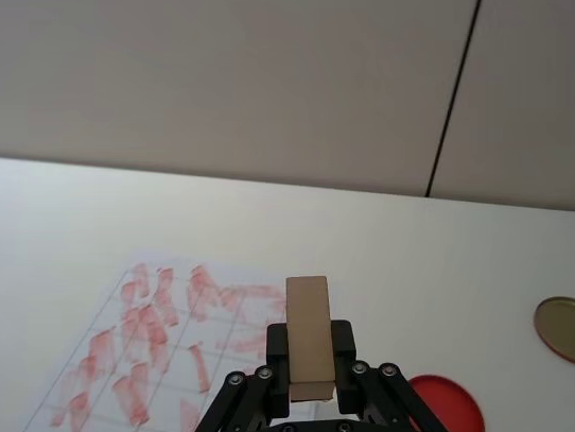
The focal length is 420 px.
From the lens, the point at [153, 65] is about 44 cm away.
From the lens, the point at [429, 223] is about 44 cm away.
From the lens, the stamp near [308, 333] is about 16 cm away.
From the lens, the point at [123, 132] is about 49 cm away.
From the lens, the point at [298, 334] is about 16 cm away.
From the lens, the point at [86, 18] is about 42 cm away.
